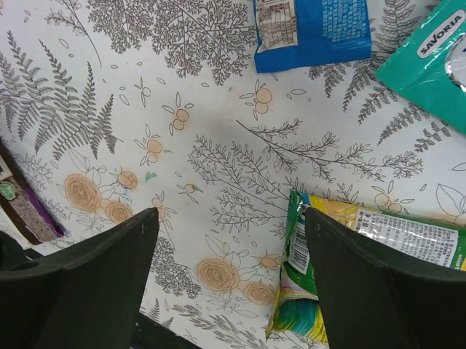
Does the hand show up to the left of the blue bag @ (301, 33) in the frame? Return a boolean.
True

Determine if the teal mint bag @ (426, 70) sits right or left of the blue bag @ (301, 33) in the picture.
Right.

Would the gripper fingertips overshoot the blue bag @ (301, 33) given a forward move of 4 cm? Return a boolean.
False

